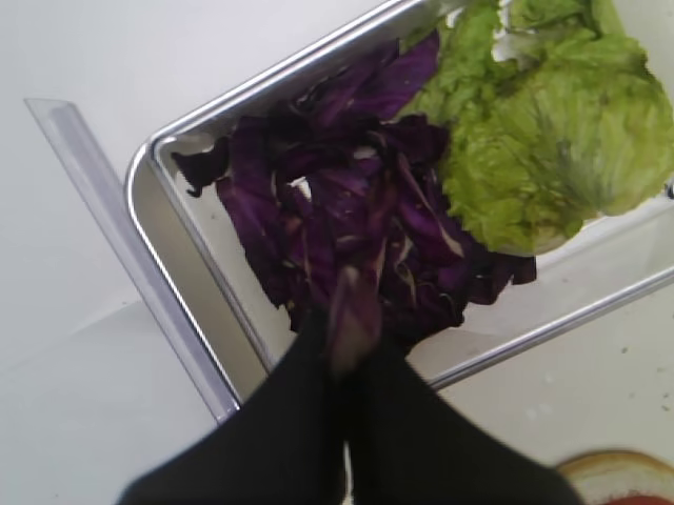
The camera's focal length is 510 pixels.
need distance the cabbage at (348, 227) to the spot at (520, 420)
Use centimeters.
12.7 cm
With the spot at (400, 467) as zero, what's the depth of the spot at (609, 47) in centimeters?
13.8 cm
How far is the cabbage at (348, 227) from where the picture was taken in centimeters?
21.4 cm
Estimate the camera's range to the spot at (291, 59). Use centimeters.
21.1 cm
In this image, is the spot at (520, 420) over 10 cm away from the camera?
Yes
